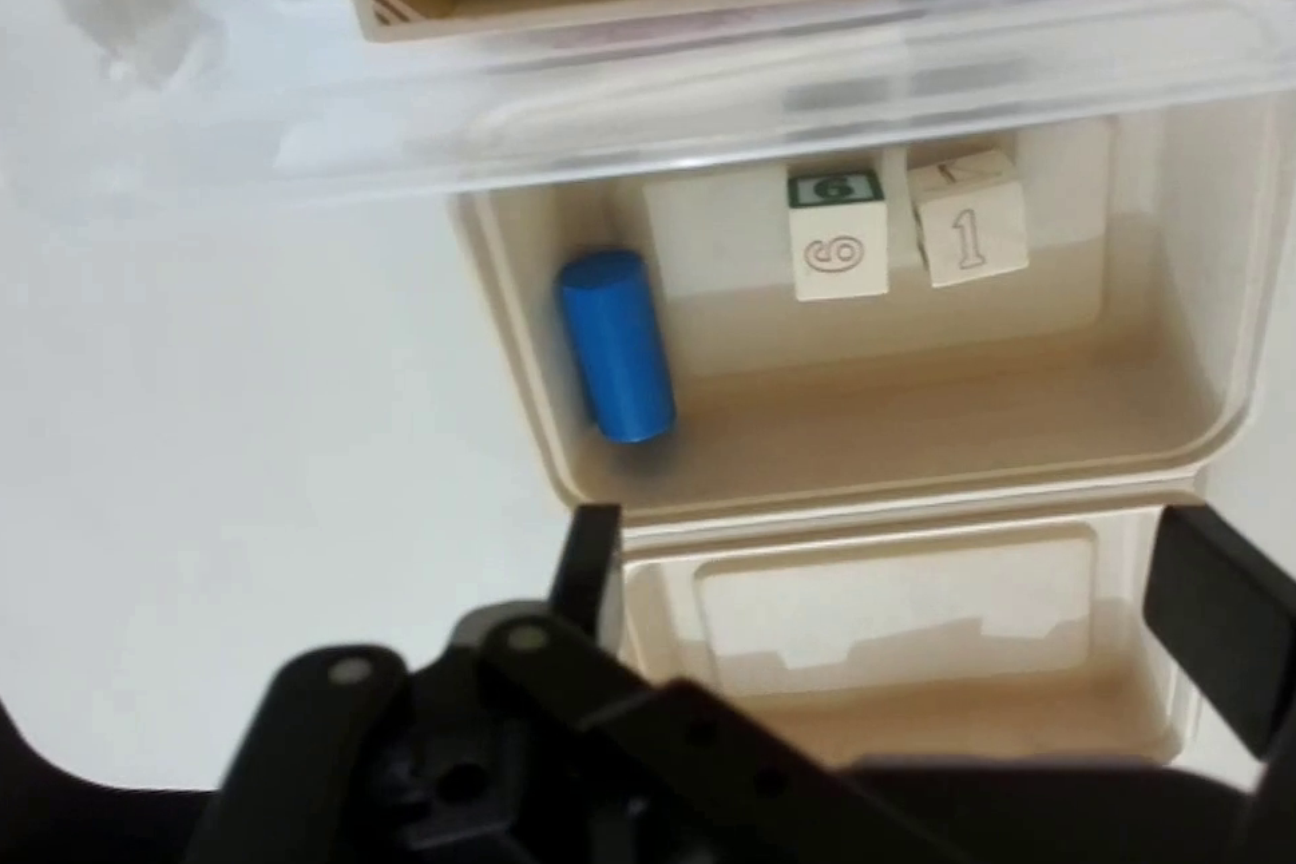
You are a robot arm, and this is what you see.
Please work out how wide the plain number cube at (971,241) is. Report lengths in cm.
It's about 3.5 cm across.

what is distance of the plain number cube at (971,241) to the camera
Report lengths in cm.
The depth is 33.5 cm.

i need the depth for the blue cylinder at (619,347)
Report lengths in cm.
That's 33.9 cm.

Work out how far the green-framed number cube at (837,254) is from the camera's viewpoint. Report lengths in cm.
Approximately 33.3 cm.

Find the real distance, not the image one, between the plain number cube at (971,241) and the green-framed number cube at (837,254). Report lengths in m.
Estimated: 0.046 m.

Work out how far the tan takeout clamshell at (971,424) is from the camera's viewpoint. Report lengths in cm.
Estimated at 36.3 cm.

